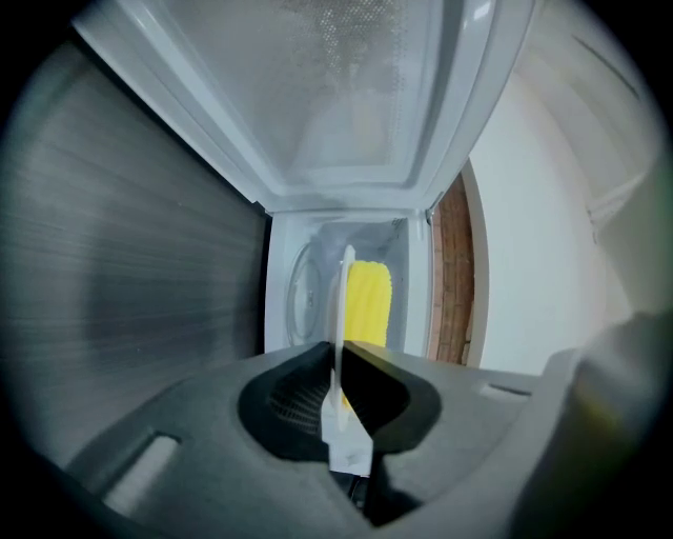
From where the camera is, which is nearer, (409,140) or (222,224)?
(409,140)

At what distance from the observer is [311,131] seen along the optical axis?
0.337 feet

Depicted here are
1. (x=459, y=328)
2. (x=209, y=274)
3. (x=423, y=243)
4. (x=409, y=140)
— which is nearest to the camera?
(x=409, y=140)

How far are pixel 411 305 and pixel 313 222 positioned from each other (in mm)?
192

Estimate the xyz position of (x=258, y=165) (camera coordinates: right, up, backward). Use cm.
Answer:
(-8.0, 10.4, -13.5)

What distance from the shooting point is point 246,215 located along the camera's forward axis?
199 millimetres

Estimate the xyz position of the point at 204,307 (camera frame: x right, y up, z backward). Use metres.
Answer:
(-0.143, -0.043, -0.140)

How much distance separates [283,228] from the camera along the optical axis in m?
0.236

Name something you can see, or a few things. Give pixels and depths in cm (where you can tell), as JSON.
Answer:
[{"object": "plate", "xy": [340, 308]}, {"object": "corn", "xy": [368, 304], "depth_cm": 13.7}]

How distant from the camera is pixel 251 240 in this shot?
0.705 feet

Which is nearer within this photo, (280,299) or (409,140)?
(409,140)

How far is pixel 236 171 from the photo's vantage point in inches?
5.35

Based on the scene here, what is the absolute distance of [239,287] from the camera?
0.193 m

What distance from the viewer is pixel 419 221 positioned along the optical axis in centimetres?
20.2

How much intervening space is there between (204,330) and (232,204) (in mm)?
153

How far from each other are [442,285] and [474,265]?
17.6 cm

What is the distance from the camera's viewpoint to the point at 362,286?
0.453 feet

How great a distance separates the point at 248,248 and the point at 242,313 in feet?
0.300
